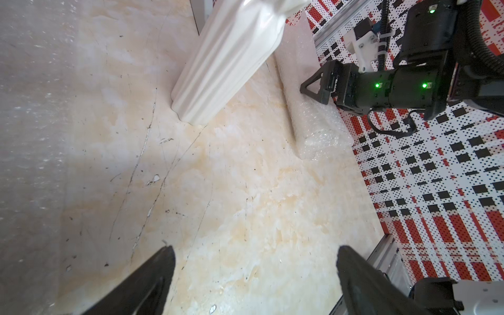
The small white ribbed vase located at x=240, y=37 — how much sideways and how much up or down to line up (millimeters)?
=> 11 mm to the left and 103 mm up in the gripper frame.
What's the sideways correction so the jaws line up with the bubble wrap located at x=323, y=136 (millimeters)?
=> 132 mm to the right, roughly.
if the hand moves 400 mm straight ahead, does it still fall short of the bubble wrap located at x=323, y=136
Write 1 for yes and 0 for no.
=> 0
If the hand keeps moving straight where it points, how far until the fingertips are level with the small white ribbed vase located at x=240, y=37 (millimeters)?
=> It's 104 mm.
